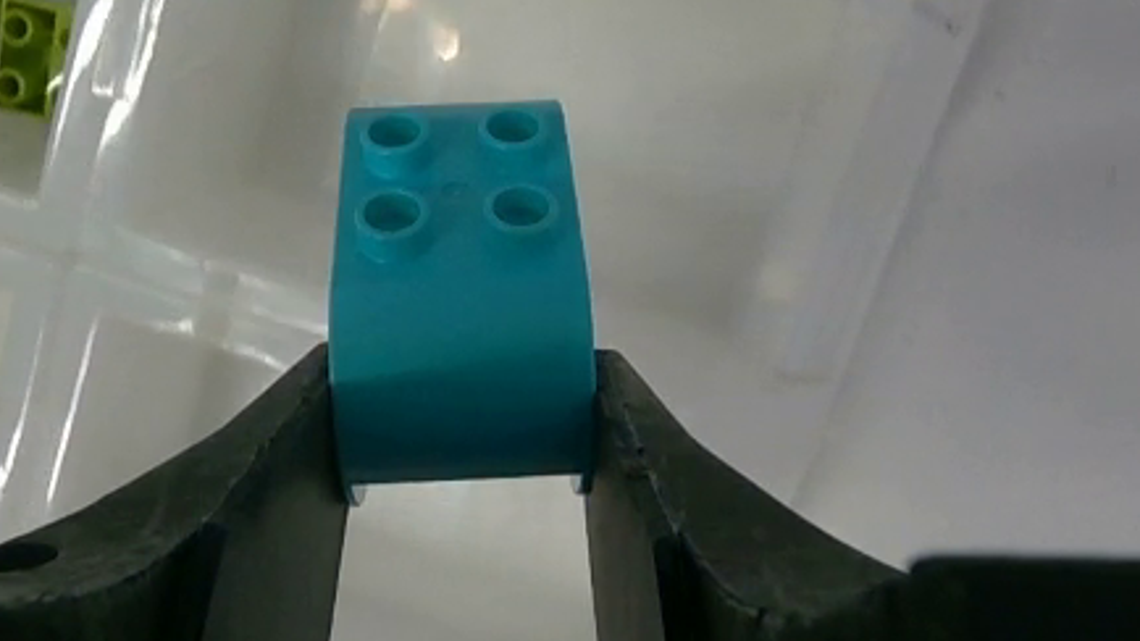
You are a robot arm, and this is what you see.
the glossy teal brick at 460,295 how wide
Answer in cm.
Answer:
Roughly 3.3 cm
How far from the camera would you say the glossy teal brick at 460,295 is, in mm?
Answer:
Roughly 132 mm
